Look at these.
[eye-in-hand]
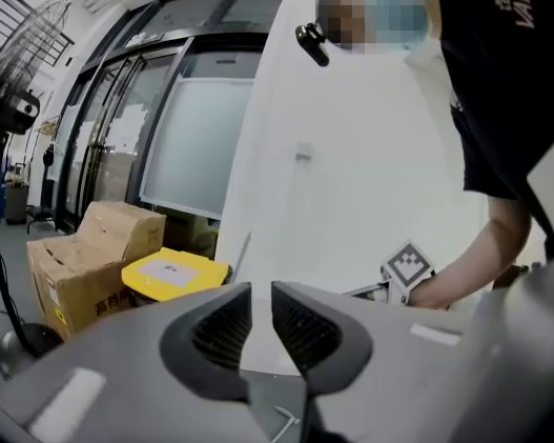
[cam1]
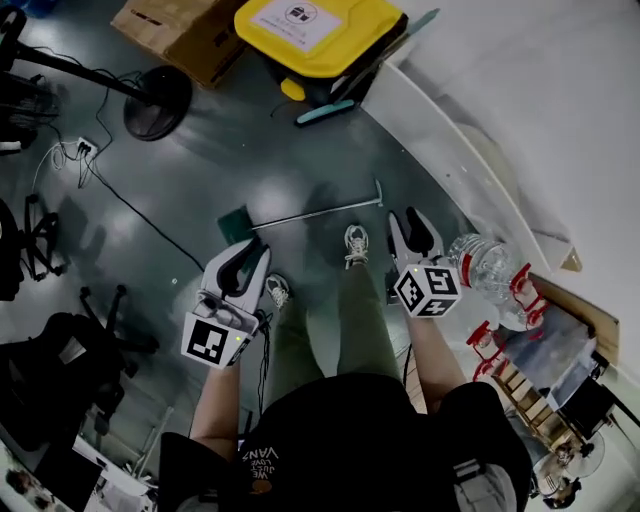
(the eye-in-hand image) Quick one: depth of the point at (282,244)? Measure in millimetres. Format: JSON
{"estimate_mm": 841}
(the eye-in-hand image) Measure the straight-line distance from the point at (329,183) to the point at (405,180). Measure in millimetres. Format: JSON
{"estimate_mm": 541}
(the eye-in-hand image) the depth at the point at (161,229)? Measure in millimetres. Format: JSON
{"estimate_mm": 901}
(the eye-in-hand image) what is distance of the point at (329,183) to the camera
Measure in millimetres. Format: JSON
{"estimate_mm": 831}
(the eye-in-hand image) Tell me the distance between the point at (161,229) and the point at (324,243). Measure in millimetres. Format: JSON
{"estimate_mm": 1021}
